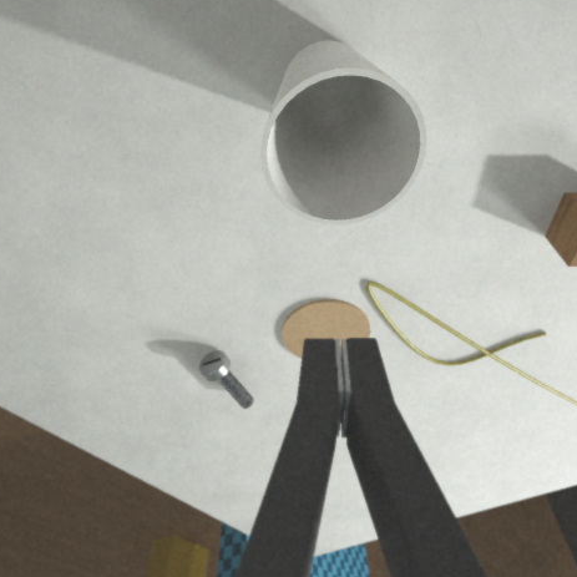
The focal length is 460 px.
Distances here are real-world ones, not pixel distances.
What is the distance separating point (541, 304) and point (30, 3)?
0.456 metres

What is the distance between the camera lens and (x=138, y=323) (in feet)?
1.420

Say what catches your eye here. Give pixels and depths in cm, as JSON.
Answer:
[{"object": "cup", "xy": [340, 137], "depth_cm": 29.5}, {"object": "bolt", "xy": [219, 371], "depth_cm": 43.9}, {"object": "coaster", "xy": [323, 323], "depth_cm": 43.2}]

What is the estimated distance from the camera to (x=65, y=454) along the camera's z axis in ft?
7.044

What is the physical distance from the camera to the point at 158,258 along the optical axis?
38.3cm

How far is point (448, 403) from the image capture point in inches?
20.77

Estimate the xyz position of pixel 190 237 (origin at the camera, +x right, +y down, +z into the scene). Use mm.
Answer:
(-80, -41, 369)

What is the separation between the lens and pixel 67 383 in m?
0.490

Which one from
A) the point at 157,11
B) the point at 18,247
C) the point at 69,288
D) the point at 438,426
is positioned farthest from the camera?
the point at 438,426

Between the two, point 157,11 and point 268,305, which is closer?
point 157,11

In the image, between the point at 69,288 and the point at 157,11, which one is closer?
the point at 157,11

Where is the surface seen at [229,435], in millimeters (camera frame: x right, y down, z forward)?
(-72, 181, 564)

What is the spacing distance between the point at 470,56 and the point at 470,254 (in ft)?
0.528

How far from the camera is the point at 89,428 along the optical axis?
0.547 m

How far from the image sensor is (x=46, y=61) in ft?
0.921

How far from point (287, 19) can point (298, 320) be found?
0.249 meters

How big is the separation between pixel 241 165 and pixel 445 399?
36.1 cm

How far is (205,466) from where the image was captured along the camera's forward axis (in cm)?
61.2
